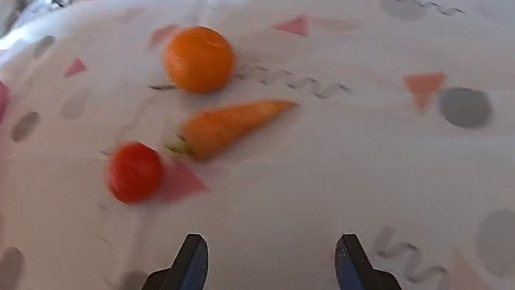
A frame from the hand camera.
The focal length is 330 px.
Judging by the image, how wide do you think the small orange at (197, 57) is in cm? Reply in plain English. 3.9 centimeters or so.
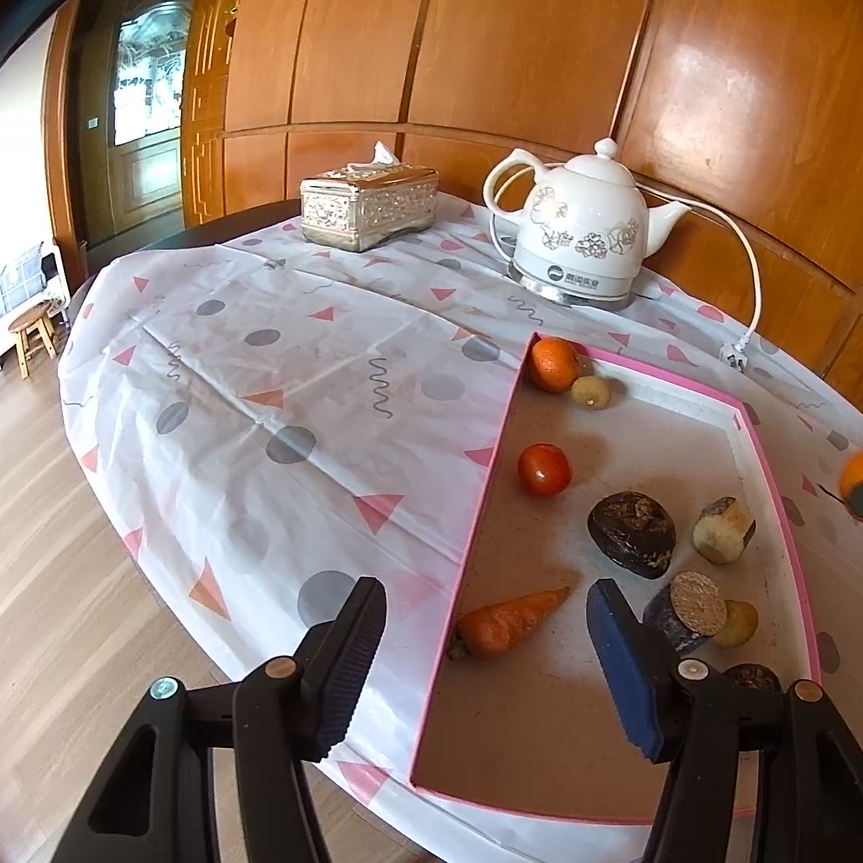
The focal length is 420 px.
Judging by the image, how wide do you think the tomato at (542, 463) is in cm? Reply in plain English. 2.8 centimeters or so.
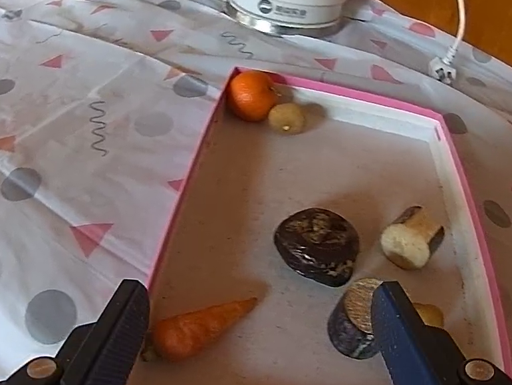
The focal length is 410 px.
Judging by the image, how wide do you think the orange at (253, 96) is in cm? Reply in plain English. 3.7 centimeters or so.
